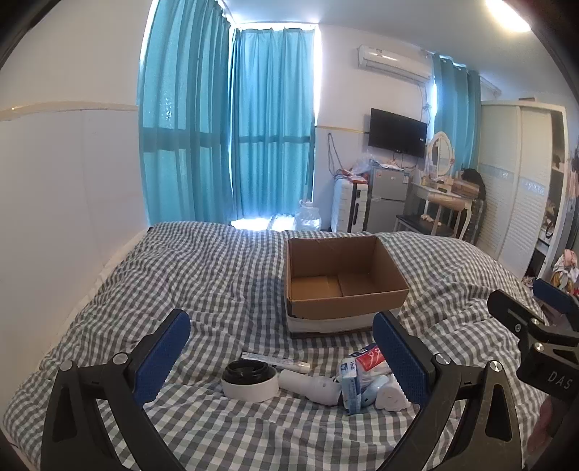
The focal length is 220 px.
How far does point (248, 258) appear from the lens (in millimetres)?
612

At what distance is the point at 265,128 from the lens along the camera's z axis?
2.218m

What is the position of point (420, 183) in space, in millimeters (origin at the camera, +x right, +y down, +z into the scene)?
(1549, -715, 2034)

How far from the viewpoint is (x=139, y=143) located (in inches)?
29.84

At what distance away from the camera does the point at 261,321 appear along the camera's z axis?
0.430m

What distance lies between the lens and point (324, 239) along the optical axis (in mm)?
499

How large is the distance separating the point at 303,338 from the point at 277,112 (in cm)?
240.8

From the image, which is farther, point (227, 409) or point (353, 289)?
point (353, 289)

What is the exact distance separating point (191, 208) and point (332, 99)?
1.845m

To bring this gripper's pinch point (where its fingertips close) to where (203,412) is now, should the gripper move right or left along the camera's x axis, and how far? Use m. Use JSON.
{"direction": "left", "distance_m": 0.090}

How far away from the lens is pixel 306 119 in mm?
2167

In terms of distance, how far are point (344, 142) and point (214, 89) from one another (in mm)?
1452

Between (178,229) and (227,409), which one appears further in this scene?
(178,229)

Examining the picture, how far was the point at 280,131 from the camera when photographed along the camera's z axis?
2235 mm

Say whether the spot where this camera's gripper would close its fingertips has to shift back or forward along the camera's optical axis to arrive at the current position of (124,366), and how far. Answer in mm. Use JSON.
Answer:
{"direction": "back", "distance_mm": 73}

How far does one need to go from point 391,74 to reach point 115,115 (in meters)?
2.663

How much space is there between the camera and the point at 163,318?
396 mm

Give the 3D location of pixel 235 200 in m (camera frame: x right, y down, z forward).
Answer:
(-0.517, -0.555, 2.519)

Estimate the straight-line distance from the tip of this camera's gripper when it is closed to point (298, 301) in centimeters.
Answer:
22.1

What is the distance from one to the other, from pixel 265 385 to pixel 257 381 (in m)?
0.012

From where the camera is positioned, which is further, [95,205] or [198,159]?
[198,159]

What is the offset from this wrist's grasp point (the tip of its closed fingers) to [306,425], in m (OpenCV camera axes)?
(0.031, 0.173, 0.069)

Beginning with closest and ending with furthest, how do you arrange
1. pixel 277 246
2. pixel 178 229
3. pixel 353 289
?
pixel 353 289
pixel 277 246
pixel 178 229

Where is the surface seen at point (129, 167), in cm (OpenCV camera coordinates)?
(-60.8, -32.5, 70.8)

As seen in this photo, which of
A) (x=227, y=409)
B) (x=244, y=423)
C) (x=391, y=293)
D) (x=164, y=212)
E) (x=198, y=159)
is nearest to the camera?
(x=244, y=423)

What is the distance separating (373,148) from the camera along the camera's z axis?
84.40 inches

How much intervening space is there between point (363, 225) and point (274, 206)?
104.8 centimetres
